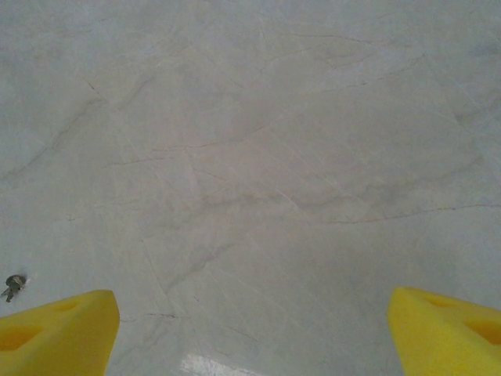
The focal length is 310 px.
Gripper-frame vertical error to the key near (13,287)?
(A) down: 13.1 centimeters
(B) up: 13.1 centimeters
(A) down: 13.1 centimeters
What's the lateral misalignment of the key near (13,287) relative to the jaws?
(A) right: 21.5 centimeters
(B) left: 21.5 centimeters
(B) left: 21.5 centimeters
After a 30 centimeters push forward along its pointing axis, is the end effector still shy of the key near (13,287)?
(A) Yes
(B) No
(B) No
